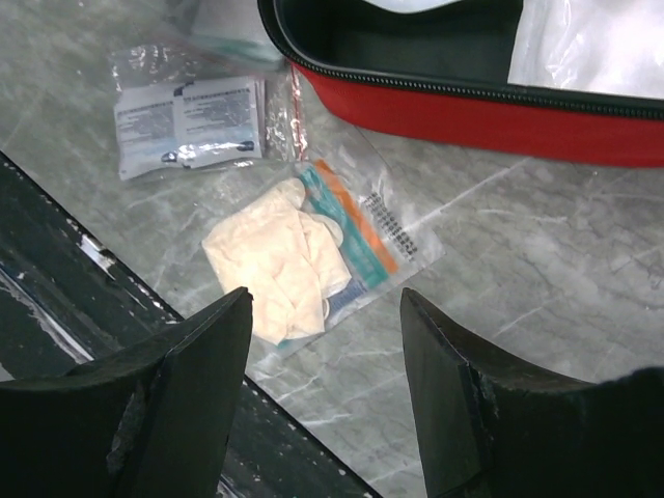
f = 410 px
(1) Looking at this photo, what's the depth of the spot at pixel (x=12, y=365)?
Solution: 28.8 cm
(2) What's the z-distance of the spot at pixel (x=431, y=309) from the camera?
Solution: 11.8 cm
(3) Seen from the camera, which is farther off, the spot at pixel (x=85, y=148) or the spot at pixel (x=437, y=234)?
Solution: the spot at pixel (x=85, y=148)
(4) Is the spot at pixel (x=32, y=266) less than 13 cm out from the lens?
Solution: no
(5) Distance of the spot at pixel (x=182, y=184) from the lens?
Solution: 26.2 cm
